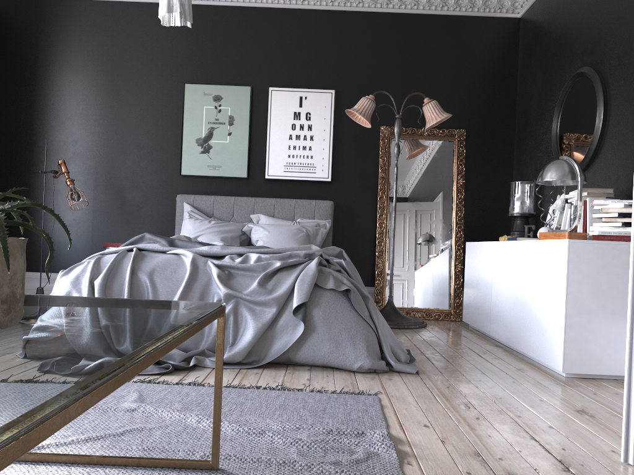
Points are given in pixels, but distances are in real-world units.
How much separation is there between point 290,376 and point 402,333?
211 centimetres

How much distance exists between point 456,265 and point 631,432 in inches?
165

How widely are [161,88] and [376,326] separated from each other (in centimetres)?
426

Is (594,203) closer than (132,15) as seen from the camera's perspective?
Yes

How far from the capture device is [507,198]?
6.37 metres

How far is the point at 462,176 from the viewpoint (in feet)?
20.6

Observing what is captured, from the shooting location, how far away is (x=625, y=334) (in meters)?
3.44

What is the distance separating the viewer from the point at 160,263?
3752 mm

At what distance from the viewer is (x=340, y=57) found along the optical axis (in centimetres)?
637

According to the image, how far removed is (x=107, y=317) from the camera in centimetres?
139

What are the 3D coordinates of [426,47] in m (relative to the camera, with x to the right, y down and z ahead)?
(1.27, -2.33, 6.37)

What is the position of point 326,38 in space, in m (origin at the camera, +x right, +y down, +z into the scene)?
(0.11, -2.44, 6.37)

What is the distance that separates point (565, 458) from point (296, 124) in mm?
4929

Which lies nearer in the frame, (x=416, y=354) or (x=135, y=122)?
(x=416, y=354)

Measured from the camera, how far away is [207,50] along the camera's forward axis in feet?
20.9

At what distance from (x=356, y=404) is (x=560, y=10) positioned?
4536 mm

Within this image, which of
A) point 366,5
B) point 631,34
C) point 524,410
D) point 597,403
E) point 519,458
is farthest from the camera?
point 366,5

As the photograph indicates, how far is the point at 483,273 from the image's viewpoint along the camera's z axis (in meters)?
5.18

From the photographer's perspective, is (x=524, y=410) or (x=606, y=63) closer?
(x=524, y=410)

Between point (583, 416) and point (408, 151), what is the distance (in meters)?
4.15

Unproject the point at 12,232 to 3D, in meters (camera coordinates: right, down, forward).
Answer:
(-3.54, -0.19, 6.39)

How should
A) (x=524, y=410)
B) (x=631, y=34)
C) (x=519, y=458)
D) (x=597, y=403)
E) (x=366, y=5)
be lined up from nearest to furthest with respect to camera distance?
(x=519, y=458) < (x=524, y=410) < (x=597, y=403) < (x=631, y=34) < (x=366, y=5)

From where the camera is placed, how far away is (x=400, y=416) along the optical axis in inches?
99.9
